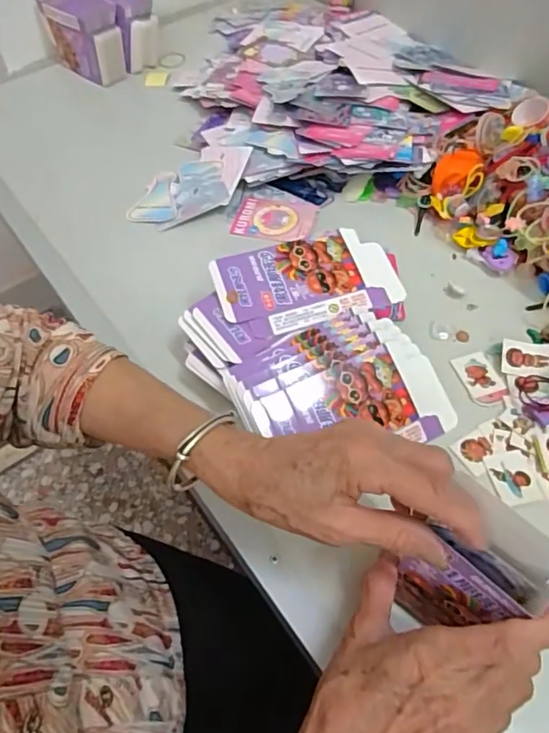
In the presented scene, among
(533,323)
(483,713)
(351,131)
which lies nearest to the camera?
(483,713)

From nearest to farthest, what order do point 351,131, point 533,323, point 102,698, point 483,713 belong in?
point 483,713, point 102,698, point 533,323, point 351,131

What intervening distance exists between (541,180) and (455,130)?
135 millimetres

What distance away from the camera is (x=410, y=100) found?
0.643 m

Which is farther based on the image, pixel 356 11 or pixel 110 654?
pixel 356 11

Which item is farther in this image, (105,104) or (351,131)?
(105,104)

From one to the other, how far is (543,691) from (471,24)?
80.1 centimetres

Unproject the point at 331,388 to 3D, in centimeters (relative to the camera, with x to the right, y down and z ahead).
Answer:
(4.4, 1.7, 40.4)

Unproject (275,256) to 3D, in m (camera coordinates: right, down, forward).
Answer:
(0.001, -0.095, 0.451)

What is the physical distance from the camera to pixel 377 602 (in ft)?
1.022

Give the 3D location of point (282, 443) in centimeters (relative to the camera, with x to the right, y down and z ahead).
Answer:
(0.5, 4.3, 29.1)

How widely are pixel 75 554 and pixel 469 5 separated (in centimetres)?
82.0

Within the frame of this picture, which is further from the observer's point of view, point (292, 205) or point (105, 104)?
point (105, 104)

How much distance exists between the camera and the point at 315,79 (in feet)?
2.175

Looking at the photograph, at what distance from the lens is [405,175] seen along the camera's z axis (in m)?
0.568

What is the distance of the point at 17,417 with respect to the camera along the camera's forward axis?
36.0 centimetres

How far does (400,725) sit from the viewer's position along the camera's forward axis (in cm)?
25.9

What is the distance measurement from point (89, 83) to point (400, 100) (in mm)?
455

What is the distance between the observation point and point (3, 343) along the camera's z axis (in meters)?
0.328

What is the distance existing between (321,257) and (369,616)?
0.280 meters

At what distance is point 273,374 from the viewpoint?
402 millimetres

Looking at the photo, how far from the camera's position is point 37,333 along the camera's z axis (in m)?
0.349
